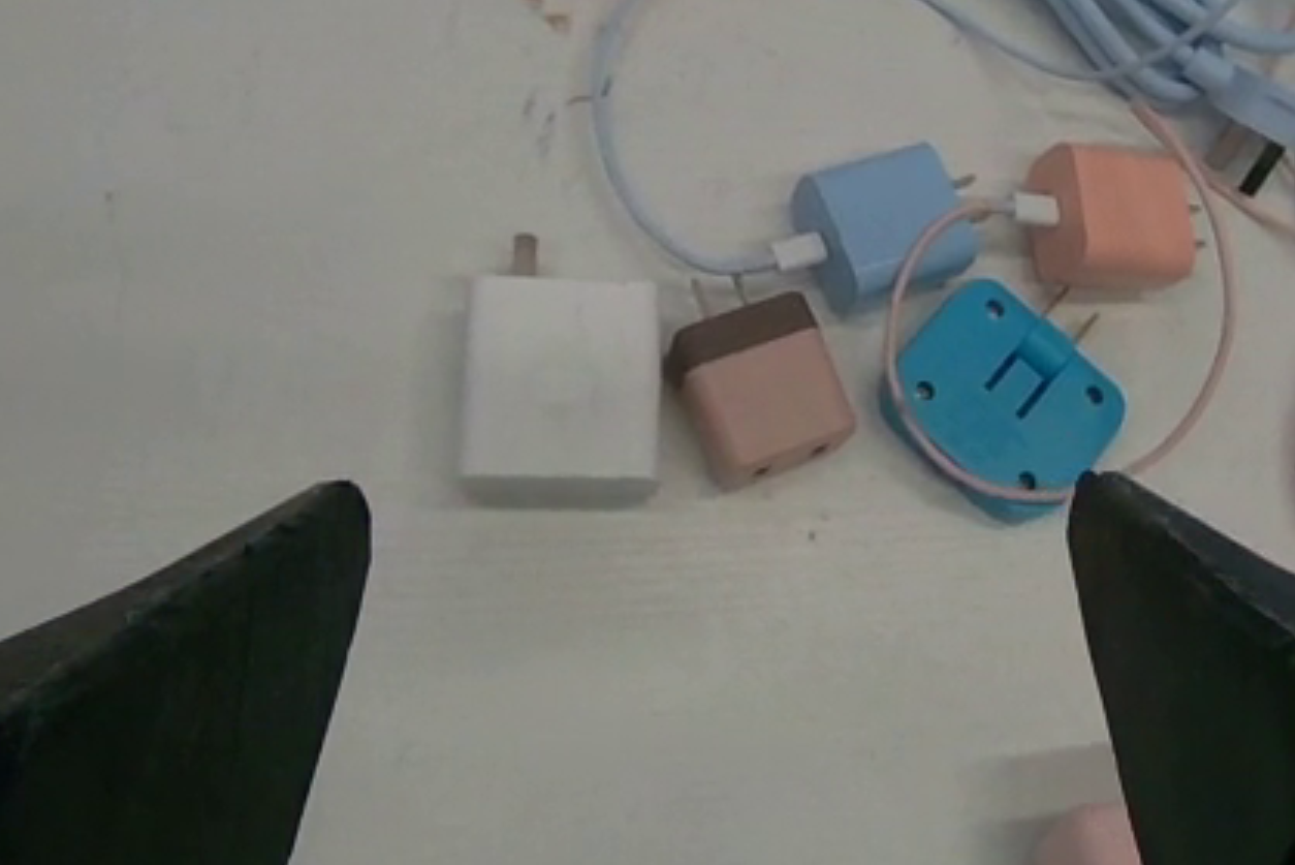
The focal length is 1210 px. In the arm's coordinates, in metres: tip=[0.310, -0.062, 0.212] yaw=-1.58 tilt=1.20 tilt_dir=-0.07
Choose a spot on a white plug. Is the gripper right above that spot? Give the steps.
White plug: at (559, 351)
Going straight down, the gripper lands at: (634, 626)
Error right in the picture ~ -0.026 m
Error up in the picture ~ 0.069 m
Picture right, in the arm's axes = (cos(yaw), sin(yaw)) = (cos(-1.58), sin(-1.58)) = (-0.009, -1.000)
Picture up, in the arm's axes = (-sin(yaw), cos(yaw)) = (1.000, -0.009)
Move = error right * picture right + error up * picture up = -0.026 * (-0.009, -1.000) + 0.069 * (1.000, -0.009) = (0.069, 0.025) m
Target = tip + move = (0.310, -0.062) + (0.069, 0.025) = (0.379, -0.037) m
Distance to move = sqrt(0.069**2 + 0.025**2) = 0.073 m
Lined up (within 0.02 m)? 0.073 >= 0.02, so no
